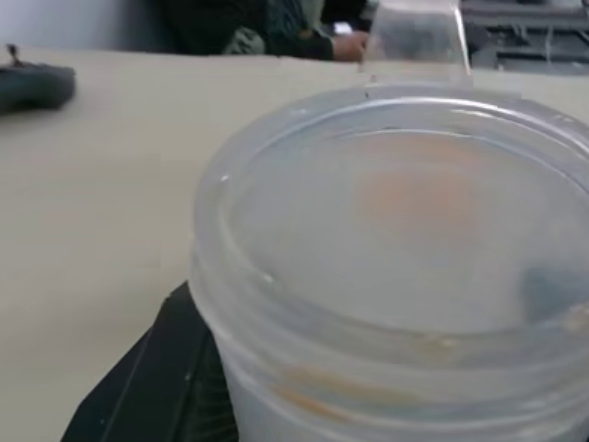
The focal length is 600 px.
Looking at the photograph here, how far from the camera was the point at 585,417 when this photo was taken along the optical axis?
61mm

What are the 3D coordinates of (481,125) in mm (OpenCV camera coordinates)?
(25, -13, 79)

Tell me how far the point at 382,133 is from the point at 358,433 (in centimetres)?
4.2

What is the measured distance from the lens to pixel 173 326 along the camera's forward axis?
7.1 cm

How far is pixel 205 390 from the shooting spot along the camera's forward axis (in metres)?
0.06

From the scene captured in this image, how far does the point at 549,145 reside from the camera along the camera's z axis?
7.4cm

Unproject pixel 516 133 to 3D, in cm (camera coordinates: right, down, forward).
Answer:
(2.9, -1.2, 7.6)

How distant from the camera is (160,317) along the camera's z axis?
7.3cm

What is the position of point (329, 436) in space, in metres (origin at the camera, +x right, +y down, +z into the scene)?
(0.004, 0.022, 0.059)

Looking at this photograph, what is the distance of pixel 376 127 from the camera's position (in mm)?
82

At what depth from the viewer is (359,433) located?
57 millimetres

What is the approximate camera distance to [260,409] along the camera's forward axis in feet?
0.21

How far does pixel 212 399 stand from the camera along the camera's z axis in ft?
0.22
